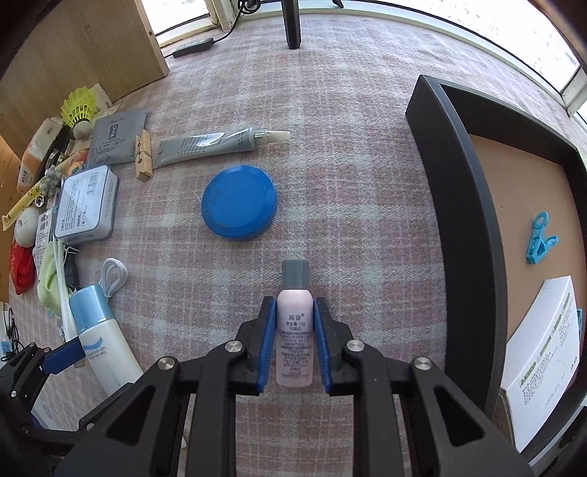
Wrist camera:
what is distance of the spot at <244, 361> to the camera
74 mm
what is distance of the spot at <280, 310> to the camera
112 mm
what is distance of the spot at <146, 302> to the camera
138 mm
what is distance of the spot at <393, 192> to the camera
139 mm
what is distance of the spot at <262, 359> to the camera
73 mm
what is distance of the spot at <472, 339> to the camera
88 mm
